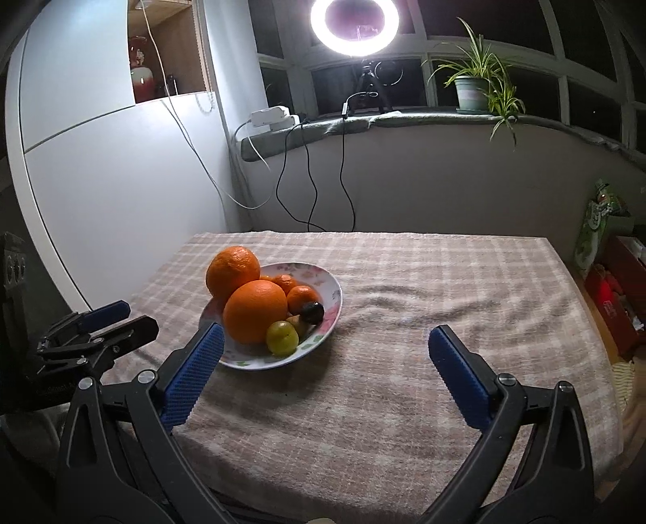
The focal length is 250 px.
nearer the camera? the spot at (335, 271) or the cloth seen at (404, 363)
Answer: the cloth seen at (404, 363)
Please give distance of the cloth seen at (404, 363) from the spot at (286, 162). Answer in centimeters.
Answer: about 63.4cm
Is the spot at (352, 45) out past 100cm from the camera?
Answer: no
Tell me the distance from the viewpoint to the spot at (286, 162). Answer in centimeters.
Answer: about 68.9cm
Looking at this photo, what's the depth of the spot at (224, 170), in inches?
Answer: about 28.7in
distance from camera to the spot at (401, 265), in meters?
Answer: about 0.351m
